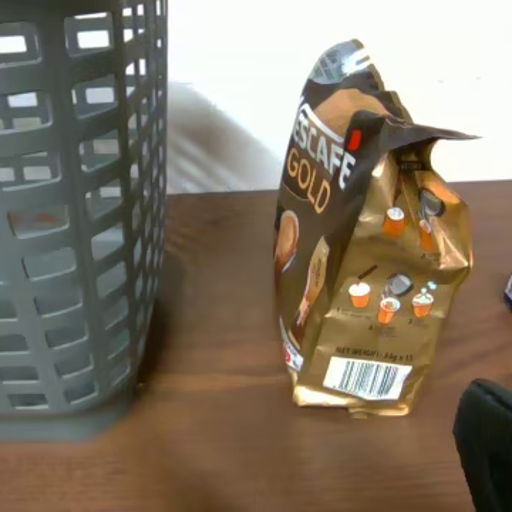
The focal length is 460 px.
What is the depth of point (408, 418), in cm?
29.6
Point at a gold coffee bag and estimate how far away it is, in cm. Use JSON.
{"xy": [373, 251], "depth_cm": 24.4}
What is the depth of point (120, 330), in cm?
26.0
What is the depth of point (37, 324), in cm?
22.2
